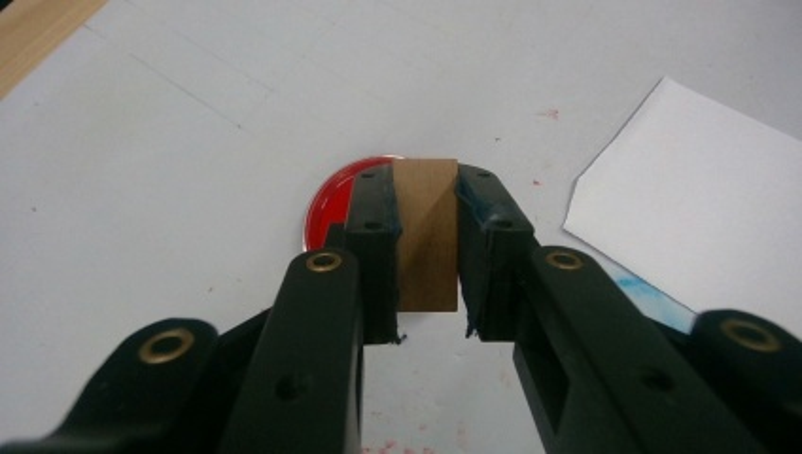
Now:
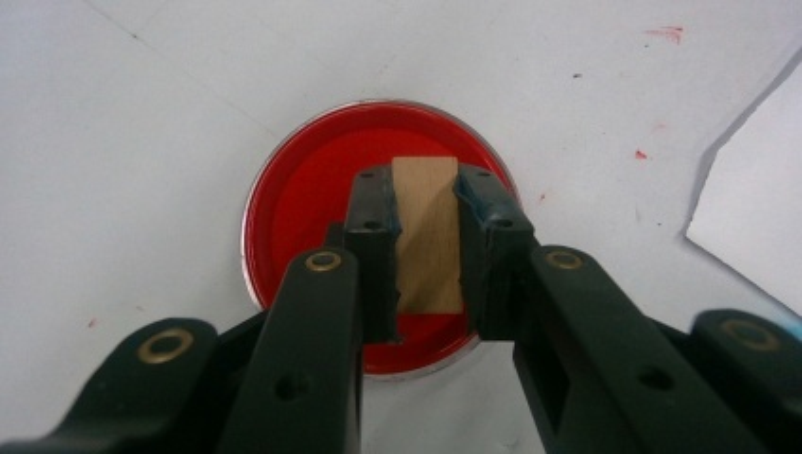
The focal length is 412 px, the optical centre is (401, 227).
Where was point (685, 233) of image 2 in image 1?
[563, 226]
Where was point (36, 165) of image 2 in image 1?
[182, 199]
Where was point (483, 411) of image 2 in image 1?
[445, 333]
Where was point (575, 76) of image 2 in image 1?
[497, 139]
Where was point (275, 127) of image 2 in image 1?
[321, 173]
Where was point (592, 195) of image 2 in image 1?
hidden
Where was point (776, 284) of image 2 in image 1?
[618, 253]
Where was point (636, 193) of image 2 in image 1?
[534, 204]
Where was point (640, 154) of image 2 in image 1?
[536, 182]
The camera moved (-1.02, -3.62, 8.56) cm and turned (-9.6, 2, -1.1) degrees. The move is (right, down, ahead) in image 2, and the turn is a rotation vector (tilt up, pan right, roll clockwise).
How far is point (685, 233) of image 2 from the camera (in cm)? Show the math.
In image 1: (563, 226)
Lens distortion: small
Corrected for the turn = (563, 226) rotated by (9.6, -2, 1.1) degrees = (549, 160)
Shift in x = 549 − 685 = -136 px
Pixels from centre = 549 − 401 = 148 px
Depth = (focal length × move right − pixels from centre × move ahead) / shift = (412 × (-1.02) − 148 × 8.56) / (-136) = (-420.24 − 1266.88) / (-136) = -1687.12 / (-136) = 12.4 cm
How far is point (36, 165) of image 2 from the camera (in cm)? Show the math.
In image 1: (182, 199)
Lens distortion: small
Corrected for the turn = (182, 199) rotated by (9.6, -2, 1.1) degrees = (158, 122)
Shift in x = 158 − 36 = 122 px
Pixels from centre = 158 − 401 = -243 px
Depth = (focal length × move right − pixels from centre × move ahead) / shift = (412 × (-1.02) − (-243) × 8.56) / 122 = (-420.24 − (-2080.08)) / 122 = 1659.84 / 122 = 13.6 cm
